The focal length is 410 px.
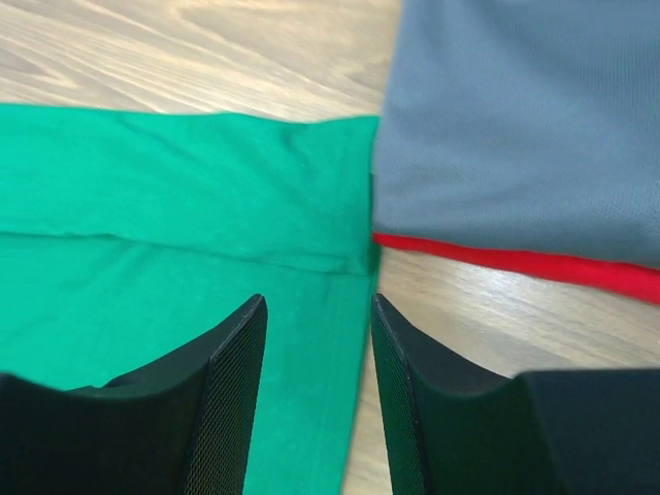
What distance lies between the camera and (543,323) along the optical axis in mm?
219

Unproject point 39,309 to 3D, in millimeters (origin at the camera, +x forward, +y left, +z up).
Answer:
(296, 217, -45)

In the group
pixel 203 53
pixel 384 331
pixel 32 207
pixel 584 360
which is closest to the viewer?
pixel 384 331

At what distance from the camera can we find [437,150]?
18.5cm

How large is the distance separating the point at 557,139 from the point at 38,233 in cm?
33.7

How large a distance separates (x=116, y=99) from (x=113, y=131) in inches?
1.19

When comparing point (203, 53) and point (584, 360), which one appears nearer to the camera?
point (584, 360)

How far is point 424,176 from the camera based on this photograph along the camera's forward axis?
0.615ft

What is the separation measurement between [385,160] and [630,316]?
0.152 metres

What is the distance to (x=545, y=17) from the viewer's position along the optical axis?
0.180 metres

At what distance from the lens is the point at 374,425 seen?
0.239m

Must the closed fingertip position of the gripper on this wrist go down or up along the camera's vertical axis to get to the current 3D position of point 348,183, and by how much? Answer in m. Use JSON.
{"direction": "up", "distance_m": 0.055}

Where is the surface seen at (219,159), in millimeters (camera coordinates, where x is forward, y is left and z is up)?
(249, 70, 56)

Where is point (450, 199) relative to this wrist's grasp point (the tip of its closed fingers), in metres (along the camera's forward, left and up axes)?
(0.034, -0.059, 0.042)

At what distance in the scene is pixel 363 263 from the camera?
0.229m

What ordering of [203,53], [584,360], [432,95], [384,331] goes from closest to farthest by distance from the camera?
[384,331] → [432,95] → [584,360] → [203,53]

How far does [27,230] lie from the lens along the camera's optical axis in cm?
29.8

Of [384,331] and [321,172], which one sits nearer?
[384,331]

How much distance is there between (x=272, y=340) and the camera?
0.826 ft

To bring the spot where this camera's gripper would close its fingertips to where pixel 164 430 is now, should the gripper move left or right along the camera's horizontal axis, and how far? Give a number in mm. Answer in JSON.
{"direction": "left", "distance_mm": 20}

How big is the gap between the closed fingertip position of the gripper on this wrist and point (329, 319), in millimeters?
97

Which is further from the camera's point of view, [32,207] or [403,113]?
[32,207]

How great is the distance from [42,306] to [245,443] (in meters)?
0.262

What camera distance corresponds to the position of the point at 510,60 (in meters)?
0.178

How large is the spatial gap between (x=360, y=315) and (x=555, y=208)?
119mm

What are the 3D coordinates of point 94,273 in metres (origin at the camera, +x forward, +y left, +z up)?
(0.285, 0.169, -0.017)

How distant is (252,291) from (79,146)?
16.4 cm
